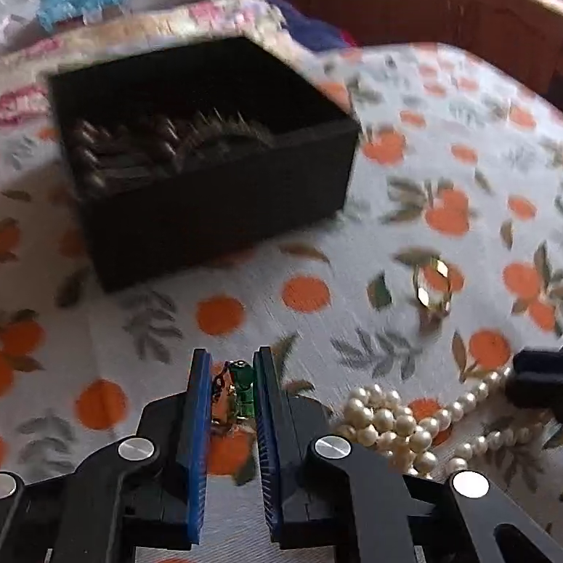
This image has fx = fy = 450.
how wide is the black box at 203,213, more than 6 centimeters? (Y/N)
Y
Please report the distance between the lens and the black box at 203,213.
18.4 centimeters
